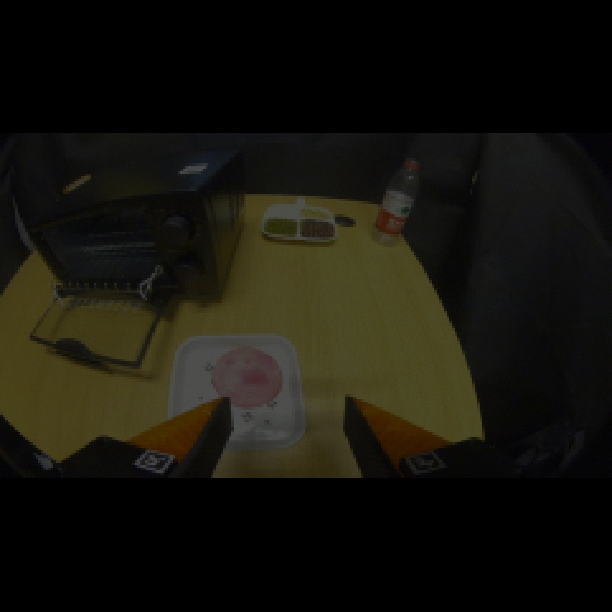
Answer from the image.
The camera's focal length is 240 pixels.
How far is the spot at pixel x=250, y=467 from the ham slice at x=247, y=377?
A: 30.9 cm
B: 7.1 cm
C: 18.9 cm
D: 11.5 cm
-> D
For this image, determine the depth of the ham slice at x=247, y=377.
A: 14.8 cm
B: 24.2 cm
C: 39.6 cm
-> B
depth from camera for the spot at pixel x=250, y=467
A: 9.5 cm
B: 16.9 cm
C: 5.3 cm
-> B
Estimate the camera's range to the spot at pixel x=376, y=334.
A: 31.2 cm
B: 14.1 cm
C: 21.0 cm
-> A
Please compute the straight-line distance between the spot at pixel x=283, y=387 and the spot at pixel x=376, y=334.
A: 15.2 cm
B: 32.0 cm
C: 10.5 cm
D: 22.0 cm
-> A
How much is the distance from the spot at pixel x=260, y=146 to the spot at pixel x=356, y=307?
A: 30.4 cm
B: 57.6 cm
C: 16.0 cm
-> B
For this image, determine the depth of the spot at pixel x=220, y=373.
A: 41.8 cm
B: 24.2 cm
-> B
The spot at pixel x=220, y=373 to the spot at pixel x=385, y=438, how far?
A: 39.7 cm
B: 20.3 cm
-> B
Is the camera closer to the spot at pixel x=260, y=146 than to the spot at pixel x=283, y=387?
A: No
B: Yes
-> A
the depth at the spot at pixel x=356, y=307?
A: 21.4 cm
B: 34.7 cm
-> B
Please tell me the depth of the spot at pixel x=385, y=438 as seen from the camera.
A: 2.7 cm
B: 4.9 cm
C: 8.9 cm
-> C
